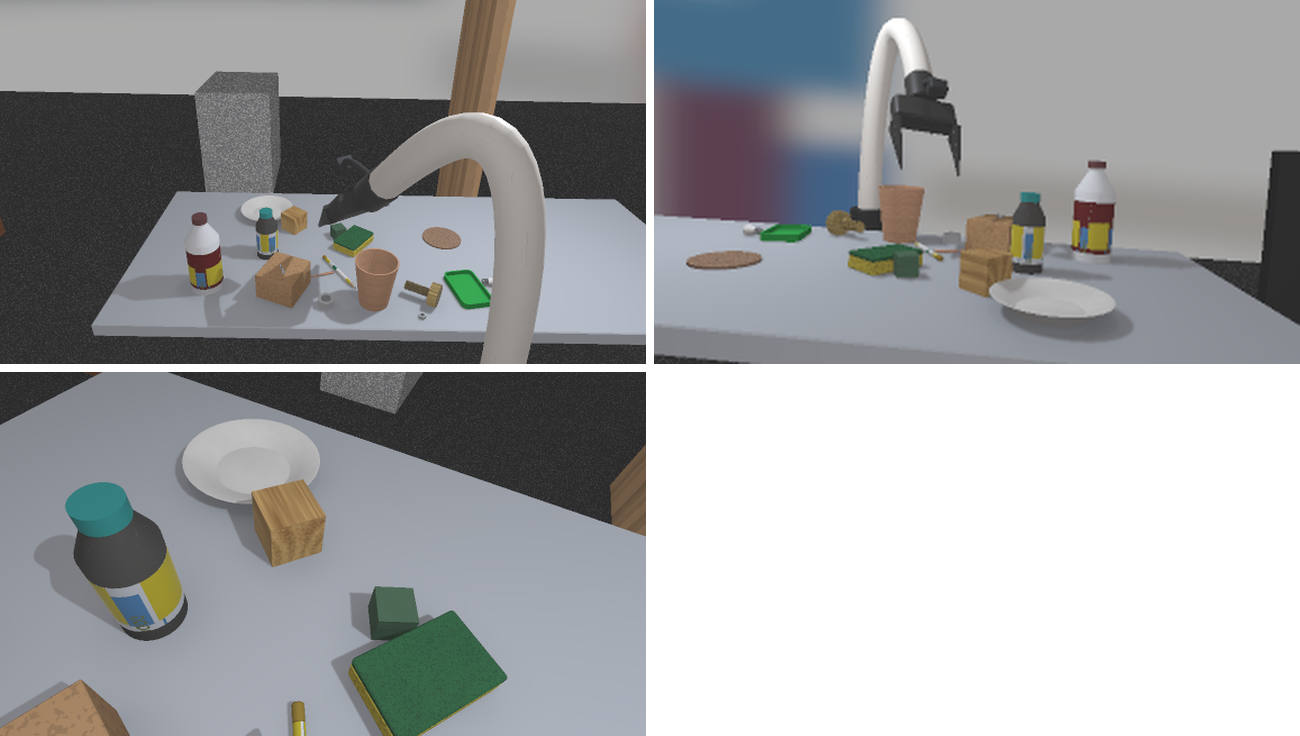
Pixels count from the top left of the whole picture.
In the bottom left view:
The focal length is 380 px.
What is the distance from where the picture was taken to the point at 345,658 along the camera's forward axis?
28.6cm

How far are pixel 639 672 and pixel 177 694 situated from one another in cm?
35.3

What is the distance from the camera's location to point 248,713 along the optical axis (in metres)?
0.255

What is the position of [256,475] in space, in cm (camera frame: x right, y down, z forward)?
(-7.1, -8.3, 40.0)

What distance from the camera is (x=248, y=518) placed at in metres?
0.366

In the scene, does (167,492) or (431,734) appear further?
(167,492)

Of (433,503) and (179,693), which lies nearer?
(179,693)

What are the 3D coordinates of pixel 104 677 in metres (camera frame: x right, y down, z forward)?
(-0.152, 0.086, 0.262)

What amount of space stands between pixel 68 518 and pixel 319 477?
0.806ft

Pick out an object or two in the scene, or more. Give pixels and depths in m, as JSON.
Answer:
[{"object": "block", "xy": [288, 521], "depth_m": 0.302}, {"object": "bottle", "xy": [126, 562], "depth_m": 0.217}, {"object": "plate", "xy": [248, 458], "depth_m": 0.417}, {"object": "cube", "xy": [392, 612], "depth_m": 0.279}, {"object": "sponge", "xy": [424, 676], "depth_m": 0.255}]

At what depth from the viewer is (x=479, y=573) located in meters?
0.347

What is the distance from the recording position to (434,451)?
196.2cm

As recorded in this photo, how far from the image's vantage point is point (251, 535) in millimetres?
354

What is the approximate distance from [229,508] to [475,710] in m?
0.274

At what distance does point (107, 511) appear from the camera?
0.200 meters

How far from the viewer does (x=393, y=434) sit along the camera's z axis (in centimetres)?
202.9

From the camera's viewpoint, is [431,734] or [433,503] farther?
[433,503]

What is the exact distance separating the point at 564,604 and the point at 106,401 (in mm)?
556
